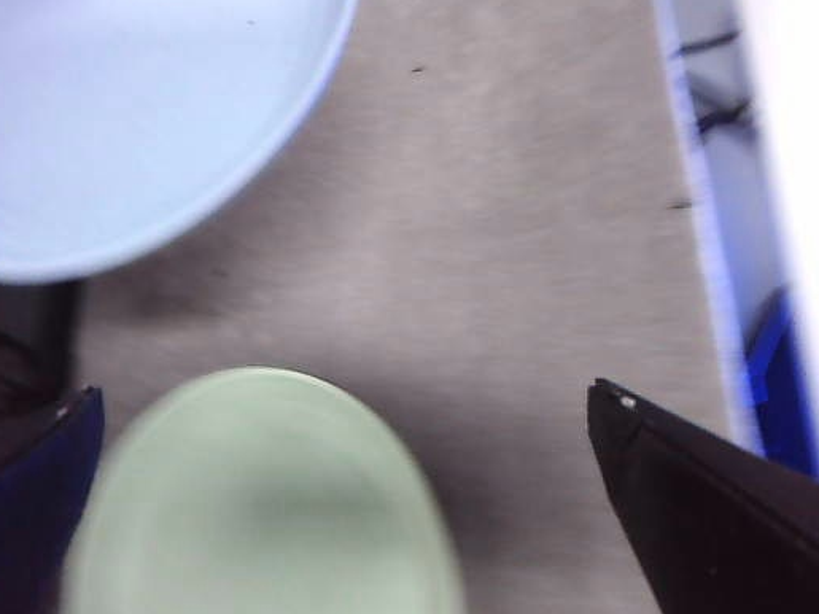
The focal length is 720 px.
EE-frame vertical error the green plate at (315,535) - Down by 16.8 cm.
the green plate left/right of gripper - Left.
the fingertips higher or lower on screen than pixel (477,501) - Higher.
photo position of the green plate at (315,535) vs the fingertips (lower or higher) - Lower.
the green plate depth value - 34.0 cm.
